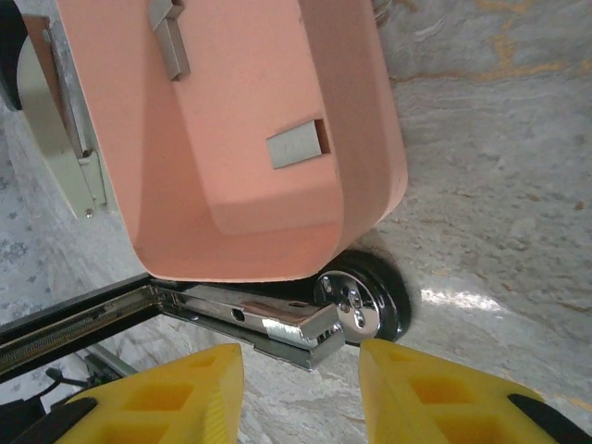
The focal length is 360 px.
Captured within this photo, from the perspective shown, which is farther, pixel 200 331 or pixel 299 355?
pixel 200 331

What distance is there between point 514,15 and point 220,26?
0.113 m

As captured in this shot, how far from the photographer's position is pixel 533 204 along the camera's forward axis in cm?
9.1

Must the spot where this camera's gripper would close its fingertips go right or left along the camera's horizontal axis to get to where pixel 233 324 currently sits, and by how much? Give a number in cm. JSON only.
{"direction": "left", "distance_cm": 2.7}

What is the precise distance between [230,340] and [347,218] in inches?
6.35

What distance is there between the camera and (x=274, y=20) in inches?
5.17

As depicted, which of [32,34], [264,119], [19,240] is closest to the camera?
[264,119]

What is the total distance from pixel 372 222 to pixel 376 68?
4.2 centimetres

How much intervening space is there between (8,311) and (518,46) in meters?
0.785

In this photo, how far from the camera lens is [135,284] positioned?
198mm

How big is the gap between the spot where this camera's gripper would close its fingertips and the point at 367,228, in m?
0.038

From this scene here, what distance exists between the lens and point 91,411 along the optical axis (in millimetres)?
60

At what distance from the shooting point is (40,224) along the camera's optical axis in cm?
52.9

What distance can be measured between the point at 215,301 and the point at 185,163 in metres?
0.075

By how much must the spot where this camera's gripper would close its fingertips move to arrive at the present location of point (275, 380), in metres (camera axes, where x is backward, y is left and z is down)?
(-0.100, 0.013, 0.050)

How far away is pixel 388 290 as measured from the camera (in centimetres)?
11.7

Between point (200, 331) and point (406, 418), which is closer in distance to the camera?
point (406, 418)

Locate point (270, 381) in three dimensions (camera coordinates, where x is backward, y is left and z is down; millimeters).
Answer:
(-197, 15, 87)

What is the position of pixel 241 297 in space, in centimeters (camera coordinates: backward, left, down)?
(-14.7, 2.3, 3.1)

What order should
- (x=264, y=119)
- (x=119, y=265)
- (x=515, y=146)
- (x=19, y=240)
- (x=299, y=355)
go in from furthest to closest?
(x=19, y=240) → (x=119, y=265) → (x=264, y=119) → (x=299, y=355) → (x=515, y=146)

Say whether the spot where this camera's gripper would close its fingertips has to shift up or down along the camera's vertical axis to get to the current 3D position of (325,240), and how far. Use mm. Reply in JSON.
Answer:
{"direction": "up", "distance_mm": 29}

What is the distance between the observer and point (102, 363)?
45.1 cm

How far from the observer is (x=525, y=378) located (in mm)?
102

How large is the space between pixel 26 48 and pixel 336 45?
0.794ft

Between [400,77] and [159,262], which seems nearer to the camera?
[400,77]

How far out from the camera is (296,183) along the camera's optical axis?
144mm

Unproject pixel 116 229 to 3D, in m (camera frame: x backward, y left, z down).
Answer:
(-0.308, 0.155, 0.006)
